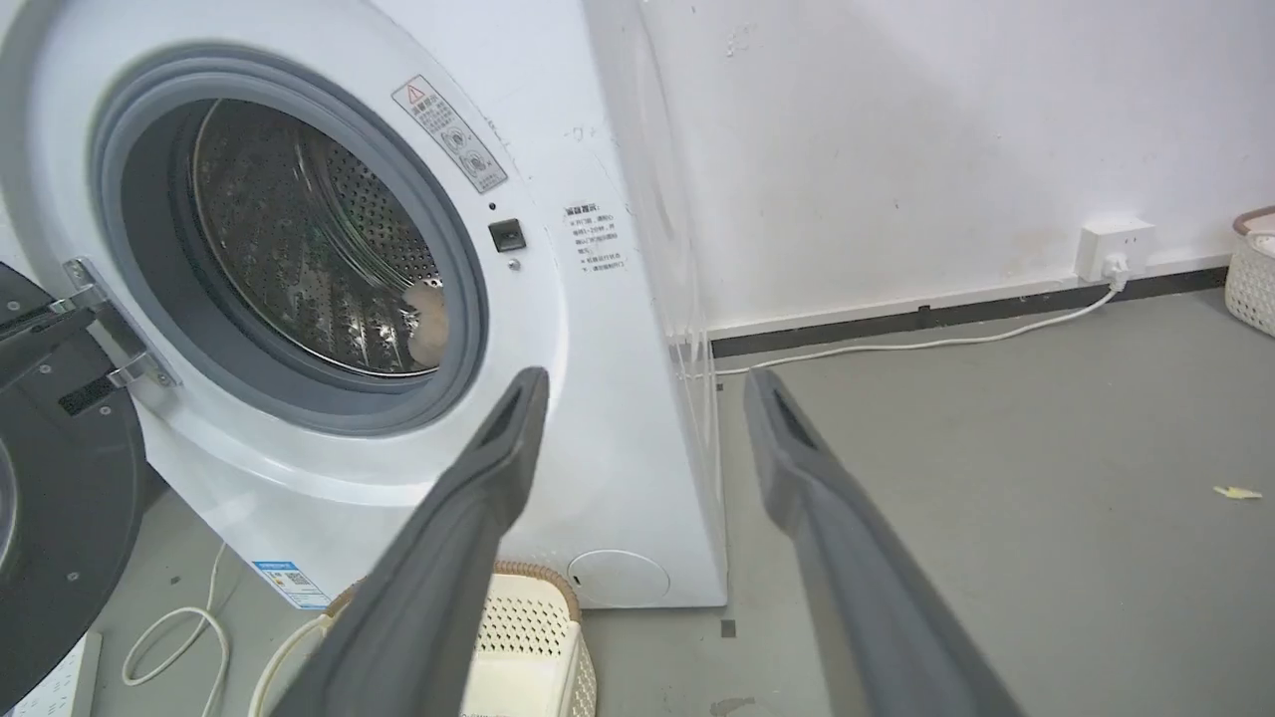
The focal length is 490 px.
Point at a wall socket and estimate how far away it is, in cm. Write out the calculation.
Location: (1113, 235)
Edges: (1078, 253), (1153, 245)
Apparent span = √((1153 − 1078)² + (253 − 245)²) = 75 px
True span ≈ 11.5 cm
Depth = focal length × true span ÷ apparent span = 490 × 11.5 ÷ 75 = 75.1 cm
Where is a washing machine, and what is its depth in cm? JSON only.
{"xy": [347, 187], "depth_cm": 55.2}
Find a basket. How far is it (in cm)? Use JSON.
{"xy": [533, 680], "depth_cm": 54.9}
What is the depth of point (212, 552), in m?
0.882
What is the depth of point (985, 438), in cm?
67.6
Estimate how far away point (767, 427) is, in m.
0.094
